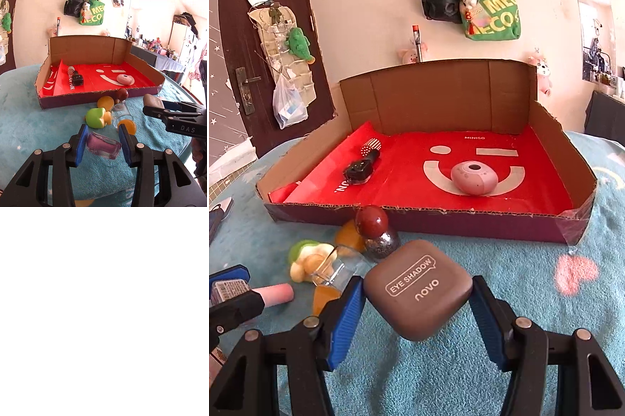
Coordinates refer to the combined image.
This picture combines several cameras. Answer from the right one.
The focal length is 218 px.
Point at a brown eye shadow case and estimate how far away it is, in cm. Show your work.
Position in the image: (416, 291)
Opposite edges: (384, 320), (448, 256)
Apparent size = sqrt((448 - 384)**2 + (320 - 256)**2) = 91 px
True size ~ 4.6 cm
Depth = focal length * true size / apparent size = 218 * 4.6 / 91 = 11.0 cm
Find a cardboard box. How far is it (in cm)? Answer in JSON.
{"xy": [452, 223], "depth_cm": 17.5}
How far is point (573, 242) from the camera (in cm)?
15.8
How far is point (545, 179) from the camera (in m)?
0.221
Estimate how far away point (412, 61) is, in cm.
100.9
